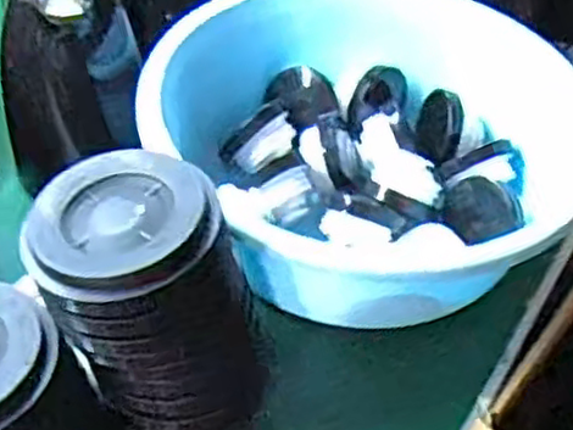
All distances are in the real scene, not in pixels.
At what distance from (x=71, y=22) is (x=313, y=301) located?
29.4cm

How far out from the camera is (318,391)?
2.169 ft

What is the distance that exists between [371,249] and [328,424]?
0.491 feet

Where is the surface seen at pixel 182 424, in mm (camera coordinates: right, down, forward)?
(-74, 149, 601)

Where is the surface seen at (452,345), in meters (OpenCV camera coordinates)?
(0.140, 0.110, 0.708)

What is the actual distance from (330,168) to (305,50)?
0.472ft

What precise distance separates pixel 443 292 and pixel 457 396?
0.10 m

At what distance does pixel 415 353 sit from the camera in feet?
2.29

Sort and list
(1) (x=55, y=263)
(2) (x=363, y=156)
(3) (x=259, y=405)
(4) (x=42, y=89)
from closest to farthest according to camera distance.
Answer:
1. (1) (x=55, y=263)
2. (3) (x=259, y=405)
3. (4) (x=42, y=89)
4. (2) (x=363, y=156)

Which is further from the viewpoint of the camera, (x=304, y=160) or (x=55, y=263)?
(x=304, y=160)

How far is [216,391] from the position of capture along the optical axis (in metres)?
0.62

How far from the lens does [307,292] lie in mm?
653

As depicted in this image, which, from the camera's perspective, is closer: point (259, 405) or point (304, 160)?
point (259, 405)

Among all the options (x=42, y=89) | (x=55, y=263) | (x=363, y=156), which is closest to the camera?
(x=55, y=263)

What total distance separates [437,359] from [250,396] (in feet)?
0.55

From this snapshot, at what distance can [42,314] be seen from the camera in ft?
1.74

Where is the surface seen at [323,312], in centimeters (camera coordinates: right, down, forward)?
(2.9, 7.6, 66.2)

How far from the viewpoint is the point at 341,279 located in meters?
0.65

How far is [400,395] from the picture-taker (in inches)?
26.98

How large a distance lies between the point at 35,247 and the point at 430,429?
35.5cm

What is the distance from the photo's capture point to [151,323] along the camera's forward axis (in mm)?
603

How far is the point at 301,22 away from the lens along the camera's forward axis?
2.716 ft

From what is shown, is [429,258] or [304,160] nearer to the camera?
[429,258]
